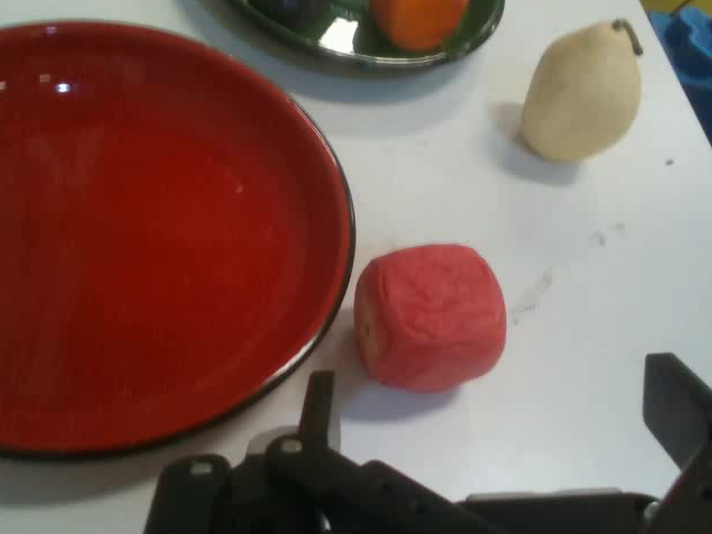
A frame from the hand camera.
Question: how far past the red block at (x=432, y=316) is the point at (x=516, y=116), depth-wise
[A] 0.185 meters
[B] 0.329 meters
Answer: [A]

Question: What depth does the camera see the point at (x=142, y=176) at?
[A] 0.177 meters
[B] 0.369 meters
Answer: [B]

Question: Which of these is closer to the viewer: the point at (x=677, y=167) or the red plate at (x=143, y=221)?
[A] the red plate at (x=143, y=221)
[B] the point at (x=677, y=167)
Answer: [A]

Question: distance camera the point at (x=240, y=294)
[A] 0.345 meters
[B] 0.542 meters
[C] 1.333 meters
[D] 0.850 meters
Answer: [A]

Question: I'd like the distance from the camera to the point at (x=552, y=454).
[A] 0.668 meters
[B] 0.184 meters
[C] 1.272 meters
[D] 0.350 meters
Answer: [D]

